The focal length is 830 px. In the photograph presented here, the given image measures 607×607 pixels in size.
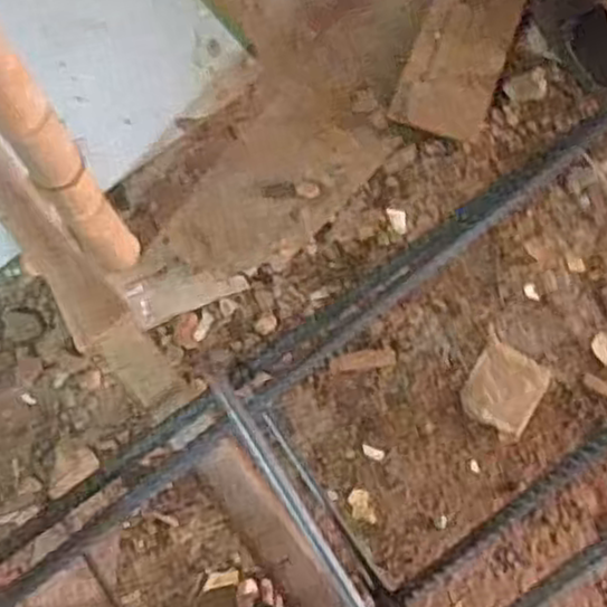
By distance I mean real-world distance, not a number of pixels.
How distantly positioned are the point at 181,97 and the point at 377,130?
0.345 meters

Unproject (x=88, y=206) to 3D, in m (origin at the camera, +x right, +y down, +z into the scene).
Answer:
(-0.284, -0.132, 1.134)

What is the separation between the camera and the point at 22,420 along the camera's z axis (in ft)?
4.611

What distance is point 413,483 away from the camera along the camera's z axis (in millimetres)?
1317

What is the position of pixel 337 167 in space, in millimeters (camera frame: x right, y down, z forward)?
(59, -238, 1431)

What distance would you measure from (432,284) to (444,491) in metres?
0.334

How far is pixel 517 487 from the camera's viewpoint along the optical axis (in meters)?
1.304

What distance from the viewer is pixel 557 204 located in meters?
1.392

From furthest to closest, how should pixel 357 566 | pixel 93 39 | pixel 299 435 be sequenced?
pixel 93 39
pixel 299 435
pixel 357 566

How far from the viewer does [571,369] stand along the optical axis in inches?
52.72

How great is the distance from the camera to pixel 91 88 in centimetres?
147.4

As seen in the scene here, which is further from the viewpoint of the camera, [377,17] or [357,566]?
[377,17]

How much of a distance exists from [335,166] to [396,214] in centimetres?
13.5

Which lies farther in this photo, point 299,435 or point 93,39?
point 93,39

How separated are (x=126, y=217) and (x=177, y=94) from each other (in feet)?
0.767

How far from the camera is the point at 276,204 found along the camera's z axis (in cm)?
141.9

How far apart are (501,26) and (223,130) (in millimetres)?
533

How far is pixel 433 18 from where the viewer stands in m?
1.491

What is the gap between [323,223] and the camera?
1410 millimetres

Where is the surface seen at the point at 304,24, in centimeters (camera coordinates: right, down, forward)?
(0.3, -51.3, 150.4)

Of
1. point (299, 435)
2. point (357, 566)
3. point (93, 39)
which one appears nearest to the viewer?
point (357, 566)

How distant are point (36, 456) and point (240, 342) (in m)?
0.370

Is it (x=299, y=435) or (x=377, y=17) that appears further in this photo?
(x=377, y=17)
